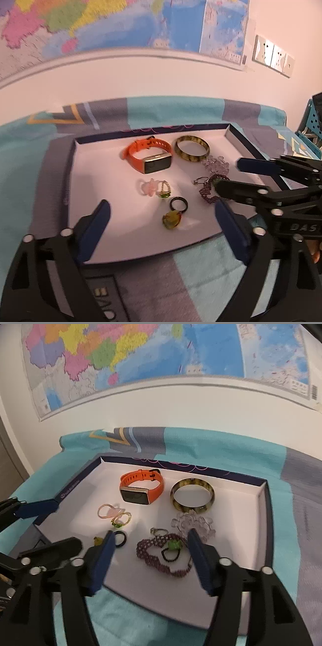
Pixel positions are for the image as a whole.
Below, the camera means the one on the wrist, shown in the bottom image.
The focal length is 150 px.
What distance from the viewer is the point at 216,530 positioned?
16.5cm

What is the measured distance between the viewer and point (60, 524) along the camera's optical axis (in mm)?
197

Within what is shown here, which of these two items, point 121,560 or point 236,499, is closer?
point 121,560

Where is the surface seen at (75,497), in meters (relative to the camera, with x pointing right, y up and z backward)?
(-0.152, -0.020, -0.240)

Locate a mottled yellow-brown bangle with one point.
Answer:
[191,498]

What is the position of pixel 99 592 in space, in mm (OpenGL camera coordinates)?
(-64, -114, -122)

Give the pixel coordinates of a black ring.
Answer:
(121, 537)

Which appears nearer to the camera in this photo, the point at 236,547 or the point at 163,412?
the point at 236,547

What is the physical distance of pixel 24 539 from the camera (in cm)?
17.8

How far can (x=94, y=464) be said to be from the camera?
276 mm

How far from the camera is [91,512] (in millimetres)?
211

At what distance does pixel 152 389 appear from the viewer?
0.272 meters

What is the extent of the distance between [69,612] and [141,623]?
0.338 feet

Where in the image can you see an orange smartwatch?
(141, 486)

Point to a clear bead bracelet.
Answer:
(194,523)

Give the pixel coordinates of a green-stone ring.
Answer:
(173, 546)

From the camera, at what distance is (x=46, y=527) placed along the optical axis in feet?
0.592

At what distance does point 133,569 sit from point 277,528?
0.604ft

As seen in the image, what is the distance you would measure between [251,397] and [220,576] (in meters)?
0.279

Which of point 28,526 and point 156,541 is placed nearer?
point 156,541

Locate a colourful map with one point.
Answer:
(150,356)

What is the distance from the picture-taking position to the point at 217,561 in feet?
0.244

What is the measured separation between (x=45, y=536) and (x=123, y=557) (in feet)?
0.364
